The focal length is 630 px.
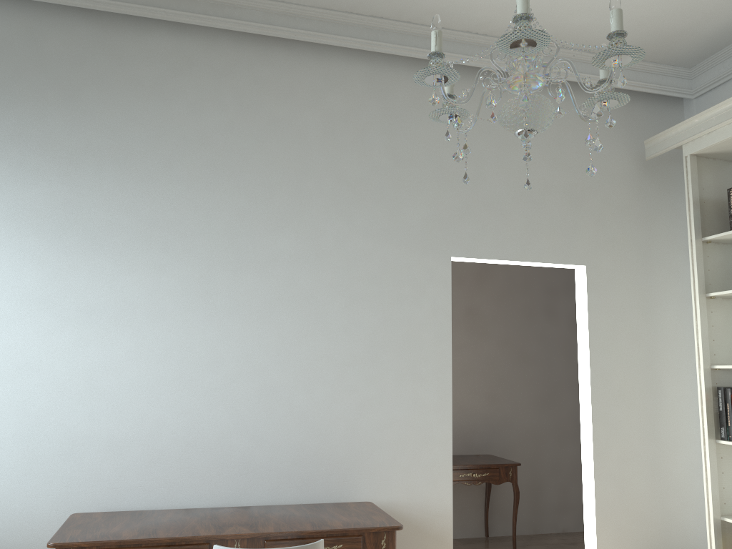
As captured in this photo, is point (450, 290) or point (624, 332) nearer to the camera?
point (450, 290)

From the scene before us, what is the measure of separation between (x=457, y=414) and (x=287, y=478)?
7.63ft

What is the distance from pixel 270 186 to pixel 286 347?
34.9 inches

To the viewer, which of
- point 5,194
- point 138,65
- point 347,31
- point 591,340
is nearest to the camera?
point 5,194

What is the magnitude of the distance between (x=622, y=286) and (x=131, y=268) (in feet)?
9.56

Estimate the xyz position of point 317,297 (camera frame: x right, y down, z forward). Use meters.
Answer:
(-0.26, 0.13, 3.47)

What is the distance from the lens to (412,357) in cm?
357

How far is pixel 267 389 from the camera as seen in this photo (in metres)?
3.33

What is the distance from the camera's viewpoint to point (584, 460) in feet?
12.6

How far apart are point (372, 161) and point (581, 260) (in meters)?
1.45

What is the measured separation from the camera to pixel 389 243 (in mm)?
3628

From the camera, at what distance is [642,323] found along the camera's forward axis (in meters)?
4.00

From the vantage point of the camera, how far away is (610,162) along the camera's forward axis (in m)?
4.11

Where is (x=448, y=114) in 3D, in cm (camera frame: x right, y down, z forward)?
(25, -48, 190)

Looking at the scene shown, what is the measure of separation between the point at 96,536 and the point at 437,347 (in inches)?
76.3

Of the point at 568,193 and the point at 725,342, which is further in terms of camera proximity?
the point at 568,193

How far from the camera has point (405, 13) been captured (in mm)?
3597

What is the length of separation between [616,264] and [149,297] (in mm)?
2804

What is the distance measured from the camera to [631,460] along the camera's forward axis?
384 centimetres

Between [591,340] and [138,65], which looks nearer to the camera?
[138,65]

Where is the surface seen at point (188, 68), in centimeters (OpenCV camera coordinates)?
(-97, -113, 347)

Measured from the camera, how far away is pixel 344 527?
274cm

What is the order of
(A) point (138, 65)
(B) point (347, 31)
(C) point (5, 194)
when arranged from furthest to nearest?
(B) point (347, 31), (A) point (138, 65), (C) point (5, 194)
